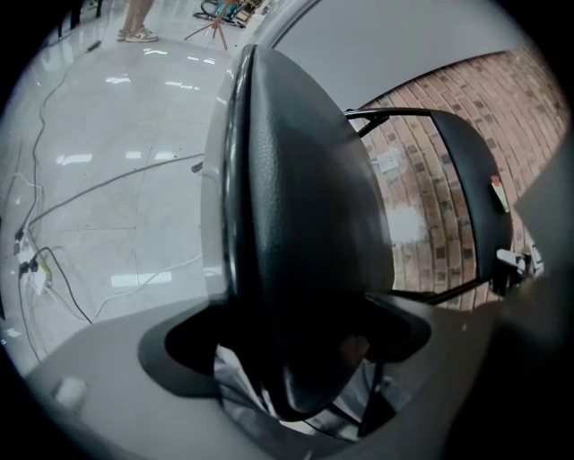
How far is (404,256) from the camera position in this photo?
458mm

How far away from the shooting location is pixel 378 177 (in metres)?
0.54

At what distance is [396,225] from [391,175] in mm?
218

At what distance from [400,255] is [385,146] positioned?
0.49m

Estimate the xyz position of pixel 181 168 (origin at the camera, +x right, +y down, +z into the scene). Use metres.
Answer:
(-0.366, -0.209, 0.367)

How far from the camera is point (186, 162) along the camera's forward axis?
1.238 feet

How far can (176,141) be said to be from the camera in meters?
0.36

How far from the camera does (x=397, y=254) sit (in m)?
0.48

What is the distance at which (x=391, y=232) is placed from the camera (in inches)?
19.85

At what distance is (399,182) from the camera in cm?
46.6

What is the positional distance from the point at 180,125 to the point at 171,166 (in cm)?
21.3

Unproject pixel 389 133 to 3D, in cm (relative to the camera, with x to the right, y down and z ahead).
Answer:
(46.4, -44.5, 46.1)

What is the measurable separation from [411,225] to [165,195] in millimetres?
894

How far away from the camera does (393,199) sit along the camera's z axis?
1.620 ft
